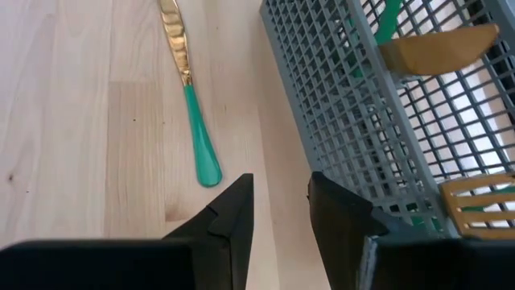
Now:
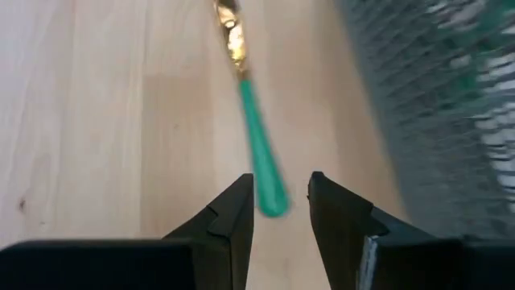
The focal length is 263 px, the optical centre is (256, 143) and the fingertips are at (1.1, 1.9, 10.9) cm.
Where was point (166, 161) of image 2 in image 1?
[126, 146]
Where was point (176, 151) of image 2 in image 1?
[134, 139]
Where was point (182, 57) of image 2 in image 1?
[140, 67]
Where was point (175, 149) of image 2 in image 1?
[133, 137]
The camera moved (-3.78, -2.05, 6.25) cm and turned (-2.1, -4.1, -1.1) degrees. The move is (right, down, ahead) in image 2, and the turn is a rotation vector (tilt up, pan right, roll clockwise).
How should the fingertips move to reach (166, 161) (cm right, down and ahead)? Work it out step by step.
Same point in image 1: (126, 146)
Lens distortion: small
With the camera's turn undone = (126, 146) rotated by (2.1, 4.1, 1.1) degrees = (149, 134)
Shift in y = 134 − 161 = -27 px
Pixels from centre = 134 − 143 = -9 px
Depth = (focal length × move down − pixels from centre × move ahead) ÷ shift = (263 × (-2.05) − (-9) × 6.25) ÷ (-27) = (-539.15 − (-56.25)) ÷ (-27) = -482.9 ÷ (-27) = 17.9 cm
Right of the camera = (x − centre x) × depth ÷ focal length = (166 − 256) × 17.9 ÷ 263 = -6.1 cm
Down from the camera = (y − centre y) × depth ÷ focal length = (161 − 143) × 17.9 ÷ 263 = 1.2 cm
From the fingertips = (right, down, depth) − fingertips = (-6.1, 1.2, 17.9) − (1.1, 1.9, 10.9) = (-7.2, -0.7, 7.0) cm
Would closing now pinch that exact spot? no
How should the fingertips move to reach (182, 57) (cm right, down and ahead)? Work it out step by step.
Same point in image 1: (140, 67)
Lens distortion: small
With the camera's turn undone = (140, 67) rotated by (2.1, 4.1, 1.1) degrees = (162, 57)
Shift in x = 162 − 182 = -20 px
Pixels from centre = 162 − 256 = -94 px
Depth = (focal length × move right − pixels from centre × move ahead) ÷ shift = (263 × (-3.78) − (-94) × 6.25) ÷ (-20) = (-994.14 − (-587.5)) ÷ (-20) = -406.64 ÷ (-20) = 20.3 cm
Right of the camera = (x − centre x) × depth ÷ focal length = (182 − 256) × 20.3 ÷ 263 = -5.7 cm
Down from the camera = (y − centre y) × depth ÷ focal length = (57 − 143) × 20.3 ÷ 263 = -6.6 cm
From the fingertips = (right, down, depth) − fingertips = (-5.7, -6.6, 20.3) − (1.1, 1.9, 10.9) = (-6.8, -8.5, 9.4) cm
Would closing now pinch that exact spot? no
